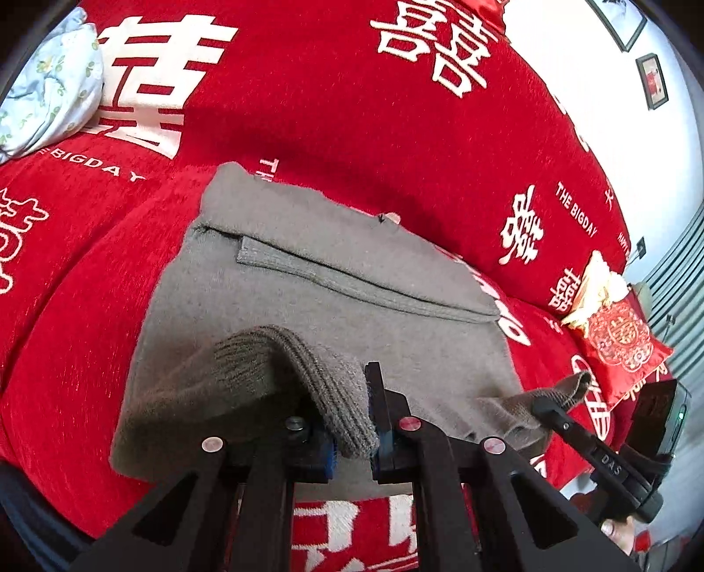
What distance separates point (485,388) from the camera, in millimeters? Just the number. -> 263
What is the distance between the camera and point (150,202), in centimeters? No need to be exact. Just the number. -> 25
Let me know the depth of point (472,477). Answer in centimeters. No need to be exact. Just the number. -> 6
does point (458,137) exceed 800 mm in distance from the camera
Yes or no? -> no
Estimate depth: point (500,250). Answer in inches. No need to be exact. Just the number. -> 22
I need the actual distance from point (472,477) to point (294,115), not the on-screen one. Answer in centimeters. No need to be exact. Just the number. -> 46
